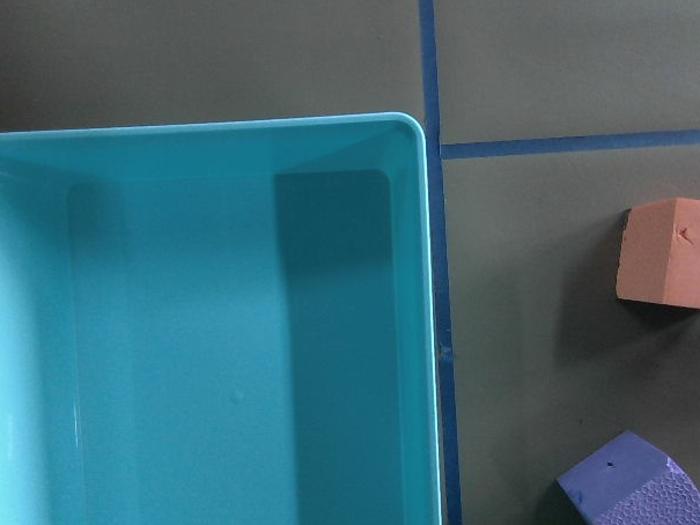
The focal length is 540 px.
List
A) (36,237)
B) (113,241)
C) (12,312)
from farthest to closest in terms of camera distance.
(113,241), (36,237), (12,312)

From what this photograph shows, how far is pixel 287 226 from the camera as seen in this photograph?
1.214 feet

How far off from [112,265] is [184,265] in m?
0.050

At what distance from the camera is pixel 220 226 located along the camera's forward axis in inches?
14.59

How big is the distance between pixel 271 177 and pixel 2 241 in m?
0.168

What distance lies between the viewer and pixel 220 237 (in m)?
0.371

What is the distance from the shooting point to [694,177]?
36.8 centimetres

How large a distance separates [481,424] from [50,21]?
0.410m

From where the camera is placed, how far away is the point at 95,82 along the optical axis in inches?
14.68

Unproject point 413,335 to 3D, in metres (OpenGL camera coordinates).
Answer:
(0.037, -0.042, -0.309)

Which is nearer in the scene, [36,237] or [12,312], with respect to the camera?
[12,312]

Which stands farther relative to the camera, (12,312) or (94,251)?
(94,251)

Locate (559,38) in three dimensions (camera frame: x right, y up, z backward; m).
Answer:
(0.143, 0.153, -0.369)

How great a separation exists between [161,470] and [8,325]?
0.139m

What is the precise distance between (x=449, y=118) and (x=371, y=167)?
63 mm

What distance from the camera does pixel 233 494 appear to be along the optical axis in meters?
0.372

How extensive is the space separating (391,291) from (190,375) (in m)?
0.151

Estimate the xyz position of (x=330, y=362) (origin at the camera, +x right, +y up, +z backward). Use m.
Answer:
(-0.014, -0.069, -0.370)

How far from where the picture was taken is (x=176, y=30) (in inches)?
14.64

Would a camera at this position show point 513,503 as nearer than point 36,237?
No

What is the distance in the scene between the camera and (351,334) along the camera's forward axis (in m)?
0.370

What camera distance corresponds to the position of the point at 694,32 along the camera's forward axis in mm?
367

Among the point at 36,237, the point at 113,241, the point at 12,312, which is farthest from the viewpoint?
the point at 113,241
